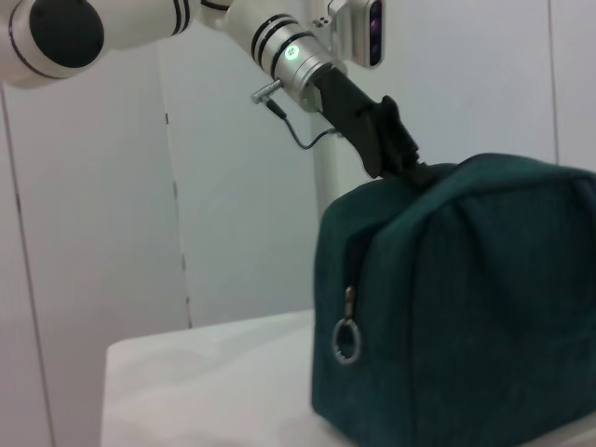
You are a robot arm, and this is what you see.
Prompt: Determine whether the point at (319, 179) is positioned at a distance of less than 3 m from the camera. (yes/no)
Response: Yes

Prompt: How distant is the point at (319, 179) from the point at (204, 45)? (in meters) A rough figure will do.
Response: Around 0.4 m

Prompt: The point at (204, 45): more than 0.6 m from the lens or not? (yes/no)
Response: Yes

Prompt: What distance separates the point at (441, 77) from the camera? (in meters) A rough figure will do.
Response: Around 0.9 m

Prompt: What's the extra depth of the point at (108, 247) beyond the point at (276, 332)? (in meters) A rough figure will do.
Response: Around 0.6 m

